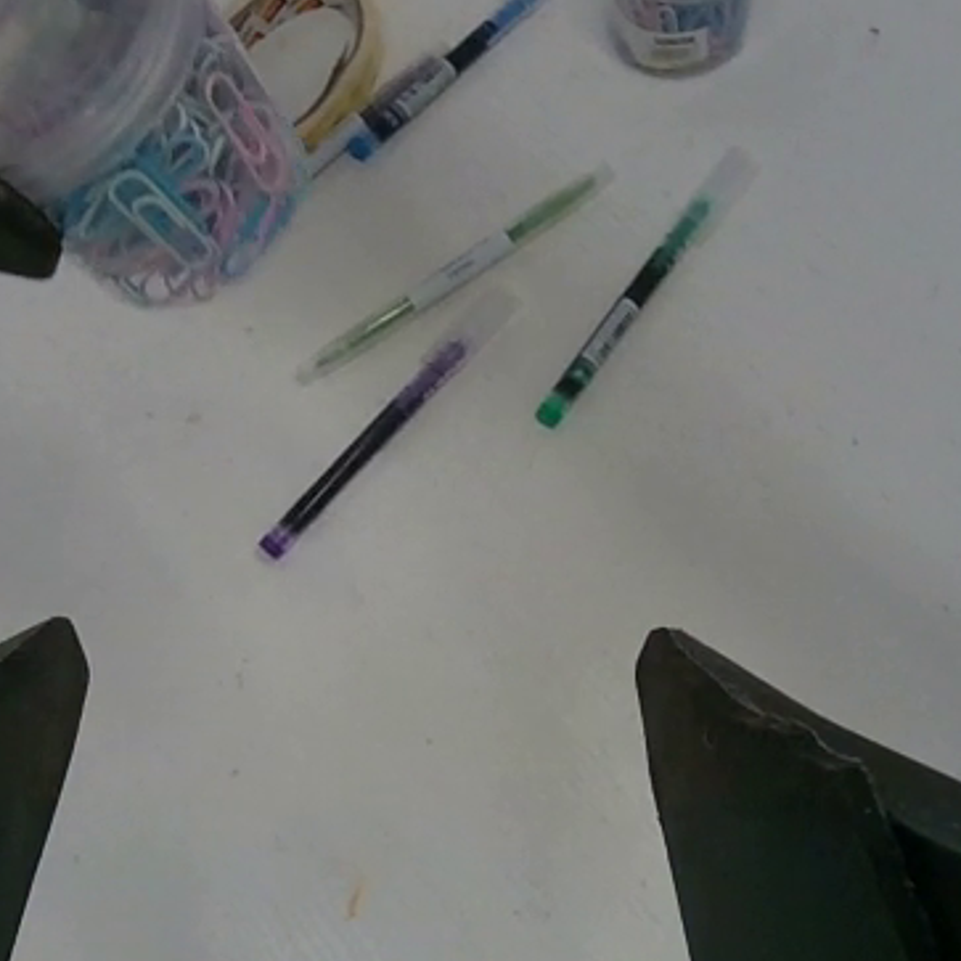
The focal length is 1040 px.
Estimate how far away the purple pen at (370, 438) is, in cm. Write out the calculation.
Real size ≈ 14.3 cm
Edges: (262, 551), (509, 293)
Size in pixels = √((509 − 262)² + (551 − 293)²) = 357 px
Distance from the camera = focal length × real size / size in pixels = 1040 × 14.3 / 357 = 41.7 cm
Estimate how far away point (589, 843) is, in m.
0.354
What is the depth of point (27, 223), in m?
0.189
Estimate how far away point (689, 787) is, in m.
0.125
